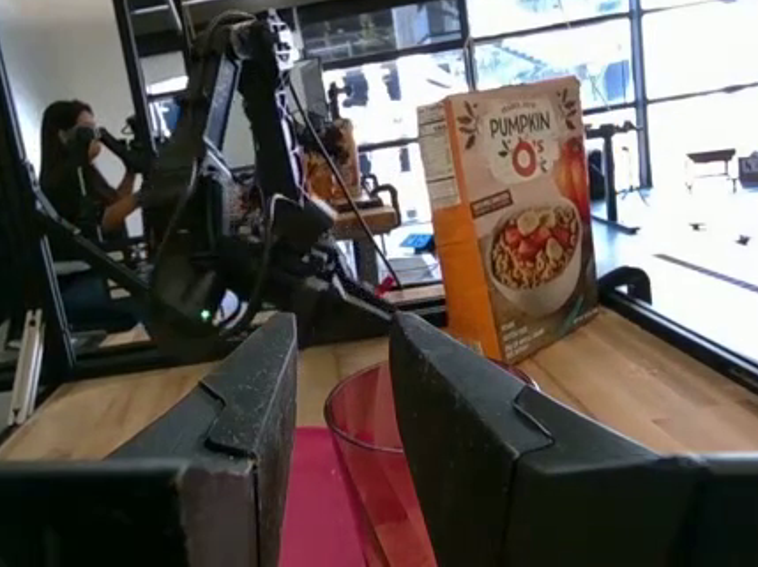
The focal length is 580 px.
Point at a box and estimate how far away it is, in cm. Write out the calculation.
Position in the image: (499, 135)
Edge pixels: (495, 90), (536, 348)
Size in pixels = √((536 - 495)² + (348 - 90)²) = 261 px
Physical size ≈ 28.7 cm
Depth = focal length · physical size / size in pixels = 580 · 28.7 / 261 = 63.8 cm
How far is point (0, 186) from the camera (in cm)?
73.5
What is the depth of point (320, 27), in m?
4.25
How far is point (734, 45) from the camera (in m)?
3.86
